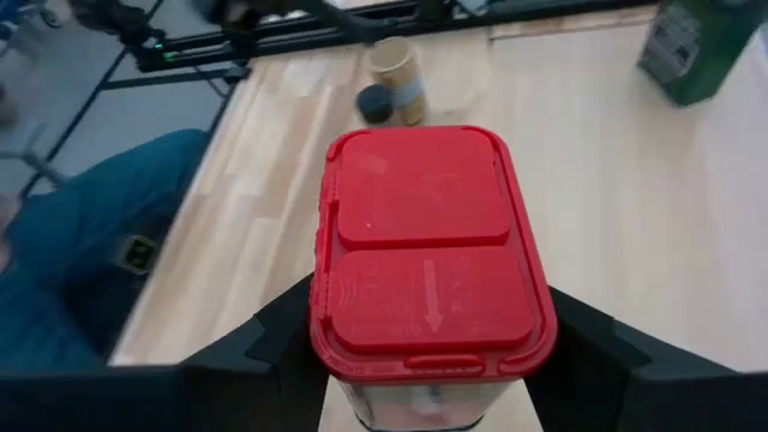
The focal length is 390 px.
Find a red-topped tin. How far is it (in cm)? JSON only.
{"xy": [433, 313], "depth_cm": 7.3}
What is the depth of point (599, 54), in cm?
33.6
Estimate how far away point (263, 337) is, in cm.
6.6
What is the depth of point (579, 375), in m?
0.071
